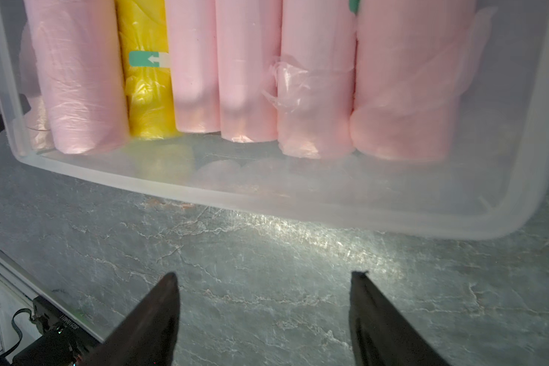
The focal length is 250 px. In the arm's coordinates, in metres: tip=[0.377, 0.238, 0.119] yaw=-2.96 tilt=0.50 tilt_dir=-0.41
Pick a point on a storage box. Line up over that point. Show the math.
Storage box: pixel (521, 122)
Spot straight below the gripper: (320, 194)
Gap right in the picture ≈ 0.106 m
Gap up in the picture ≈ 0.056 m
Picture right, in the arm's axes = (cos(yaw), sin(yaw)) = (cos(-2.96), sin(-2.96)) = (-0.984, -0.181)
Picture up, in the arm's axes = (-sin(yaw), cos(yaw)) = (0.181, -0.984)
Move = gap right × picture right + gap up × picture up = 0.106 × (-0.984, -0.181) + 0.056 × (0.181, -0.984) = (-0.094, -0.074) m
Target = tip + move = (0.377, 0.238) + (-0.094, -0.074) = (0.283, 0.164) m
Distance to move = √((-0.094)² + (-0.074)²) = 0.120 m
Already lined up (within 0.02 m)? 0.120 ≥ 0.02, so no
